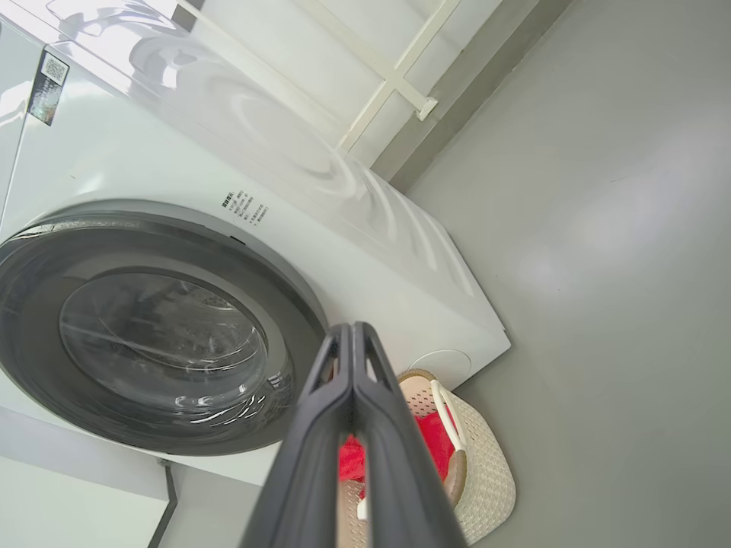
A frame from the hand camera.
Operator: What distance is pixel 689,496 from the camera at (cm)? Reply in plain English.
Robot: Pixel 689,496 has a depth from the camera of 38.3 cm.
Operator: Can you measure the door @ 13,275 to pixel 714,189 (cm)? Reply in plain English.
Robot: The real-world distance between the door @ 13,275 and pixel 714,189 is approximately 89.6 cm.
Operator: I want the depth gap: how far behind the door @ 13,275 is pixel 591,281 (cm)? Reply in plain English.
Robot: Pixel 591,281 is more remote from the camera than the door @ 13,275 by 23.4 cm.
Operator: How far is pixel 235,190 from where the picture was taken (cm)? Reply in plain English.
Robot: Pixel 235,190 appears at a camera distance of 42.5 cm.
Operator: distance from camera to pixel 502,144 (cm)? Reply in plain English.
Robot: Pixel 502,144 lies at roughly 105.6 cm from the camera.
